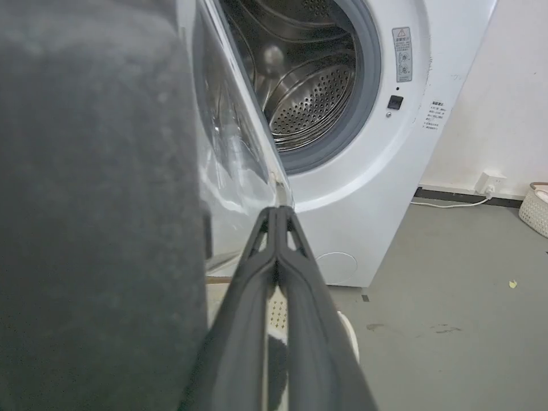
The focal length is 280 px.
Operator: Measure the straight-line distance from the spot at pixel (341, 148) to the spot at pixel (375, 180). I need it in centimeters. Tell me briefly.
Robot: From the spot at pixel (341, 148) to the spot at pixel (375, 180) it is 9.1 centimeters.
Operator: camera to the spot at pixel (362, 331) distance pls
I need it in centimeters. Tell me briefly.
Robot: The spot at pixel (362, 331) has a depth from the camera of 64.0 centimeters.
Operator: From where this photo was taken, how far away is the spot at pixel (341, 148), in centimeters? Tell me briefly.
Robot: From the lens, the spot at pixel (341, 148) is about 50.8 centimeters away.
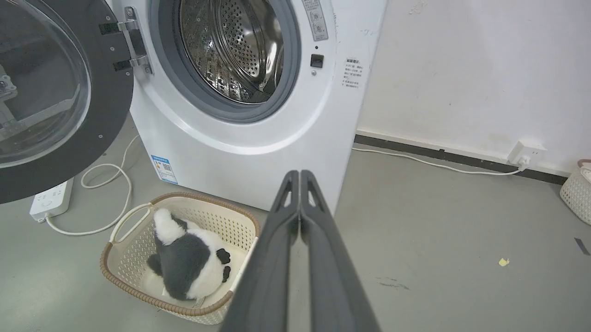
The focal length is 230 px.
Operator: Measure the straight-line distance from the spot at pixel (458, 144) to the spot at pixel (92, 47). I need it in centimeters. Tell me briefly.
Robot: From the spot at pixel (458, 144) to the spot at pixel (92, 47) it is 118.7 centimeters.
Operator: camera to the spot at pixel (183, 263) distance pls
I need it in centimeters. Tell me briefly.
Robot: The spot at pixel (183, 263) has a depth from the camera of 47.0 centimeters.
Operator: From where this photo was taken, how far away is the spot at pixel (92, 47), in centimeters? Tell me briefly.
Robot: From the lens, the spot at pixel (92, 47) is about 41.6 centimeters away.
